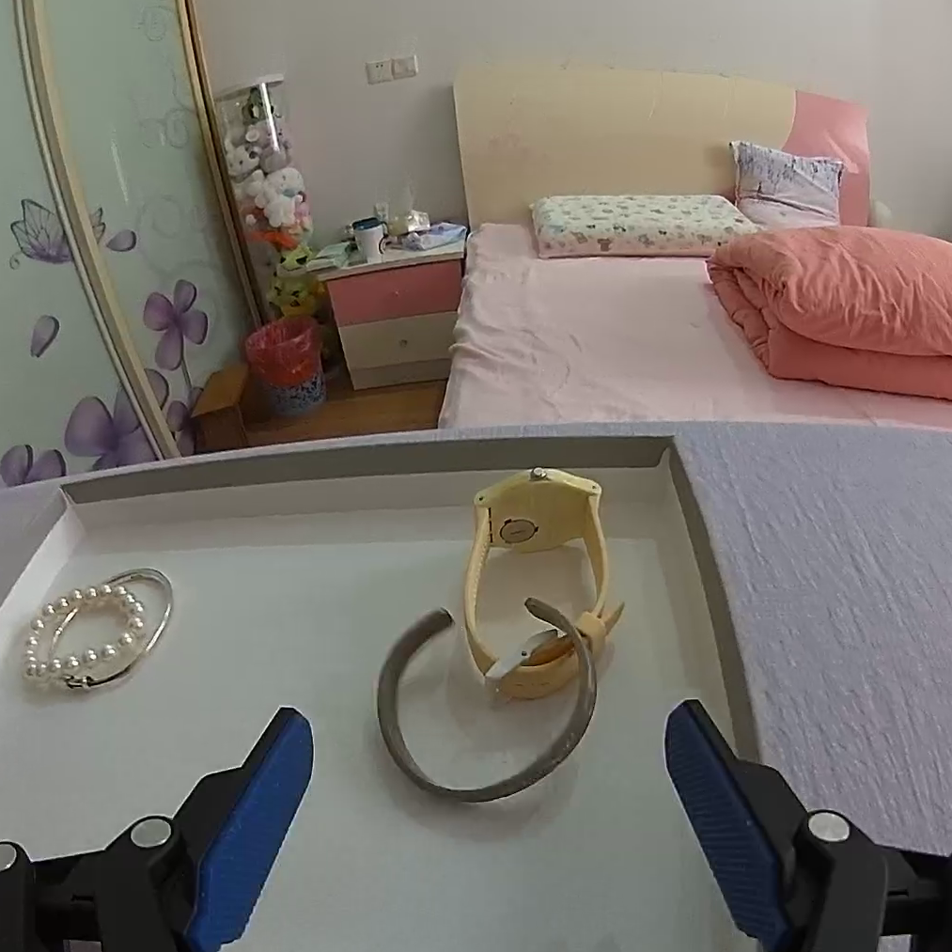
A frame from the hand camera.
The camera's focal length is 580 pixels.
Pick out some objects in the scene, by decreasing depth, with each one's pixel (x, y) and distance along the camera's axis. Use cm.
pink white nightstand: [396, 317]; 174.1 cm
red trash bin: [284, 354]; 170.1 cm
patterned pillow: [775, 188]; 145.3 cm
patterned pillow: [569, 226]; 141.8 cm
yellow wristwatch: [535, 509]; 21.1 cm
silver open bangle: [436, 622]; 20.7 cm
pearl bracelet: [105, 664]; 20.3 cm

